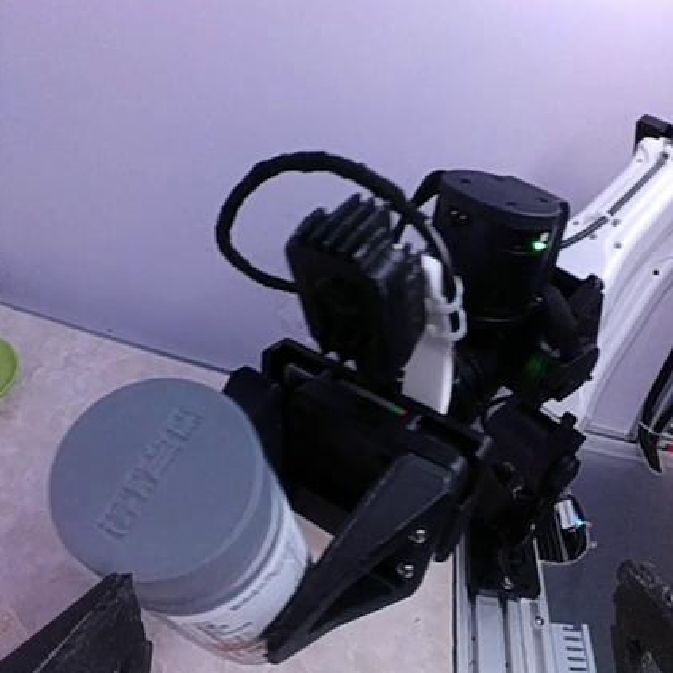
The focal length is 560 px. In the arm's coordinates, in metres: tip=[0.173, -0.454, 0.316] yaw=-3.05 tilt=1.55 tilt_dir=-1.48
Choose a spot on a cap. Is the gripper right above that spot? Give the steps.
Cap: pixel (156, 480)
Spot straight below the gripper: below the image
Offset right in the image ≈ -0.048 m
Offset up in the image ≈ 0.023 m
Image right, in the arm's axes = (cos(yaw), sin(yaw)) = (cos(-3.05), sin(-3.05)) = (-0.996, -0.091)
Image up, in the arm's axes = (-sin(yaw), cos(yaw)) = (0.091, -0.996)
Move = offset right * image right + offset up * image up = -0.048 * (-0.996, -0.091) + 0.023 * (0.091, -0.996) = (0.050, -0.019) m
Goal = tip + move = (0.173, -0.454) + (0.050, -0.019) = (0.223, -0.473) m
Length of the move = sqrt(0.050^2 + (-0.019)^2) = 0.053 m
Lined up (within 0.02 m)? 0.053 >= 0.02, so no
